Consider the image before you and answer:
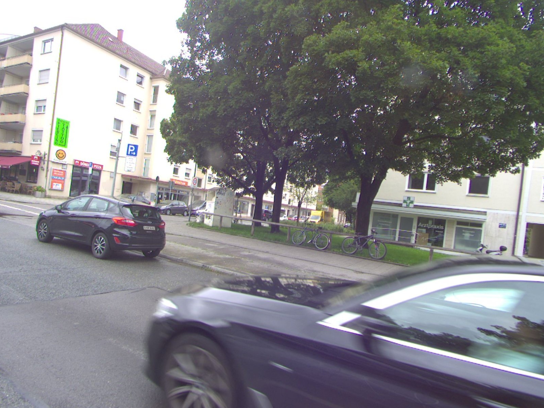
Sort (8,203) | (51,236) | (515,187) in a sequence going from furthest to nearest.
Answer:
(515,187) → (8,203) → (51,236)

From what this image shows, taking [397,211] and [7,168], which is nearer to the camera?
[397,211]

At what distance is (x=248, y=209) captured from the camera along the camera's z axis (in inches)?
2243

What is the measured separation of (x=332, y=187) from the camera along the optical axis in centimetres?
5184

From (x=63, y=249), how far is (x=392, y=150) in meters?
10.8

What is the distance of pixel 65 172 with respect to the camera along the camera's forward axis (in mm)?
30696

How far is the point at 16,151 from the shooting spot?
104ft

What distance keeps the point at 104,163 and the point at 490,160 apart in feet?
109

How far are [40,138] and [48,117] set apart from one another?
2181 millimetres

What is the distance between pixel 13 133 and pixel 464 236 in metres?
43.7

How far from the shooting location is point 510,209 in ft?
76.4

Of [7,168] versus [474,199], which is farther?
[7,168]

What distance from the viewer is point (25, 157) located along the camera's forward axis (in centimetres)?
3101

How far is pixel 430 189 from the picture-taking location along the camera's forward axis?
95.9 ft

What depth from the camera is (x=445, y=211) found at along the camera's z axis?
24365mm

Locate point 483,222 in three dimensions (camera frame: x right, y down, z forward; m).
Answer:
(14.93, 1.25, 23.95)

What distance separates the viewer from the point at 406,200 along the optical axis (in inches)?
1019

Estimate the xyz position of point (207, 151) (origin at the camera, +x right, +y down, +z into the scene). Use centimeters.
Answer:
(-363, -283, 1876)

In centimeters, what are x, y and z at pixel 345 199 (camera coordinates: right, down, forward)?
(889, -51, 4076)

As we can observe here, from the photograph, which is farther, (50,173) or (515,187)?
(50,173)

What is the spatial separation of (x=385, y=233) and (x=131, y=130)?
92.8 feet

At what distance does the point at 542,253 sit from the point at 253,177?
23.1 metres

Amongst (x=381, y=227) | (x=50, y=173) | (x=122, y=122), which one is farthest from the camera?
(x=122, y=122)
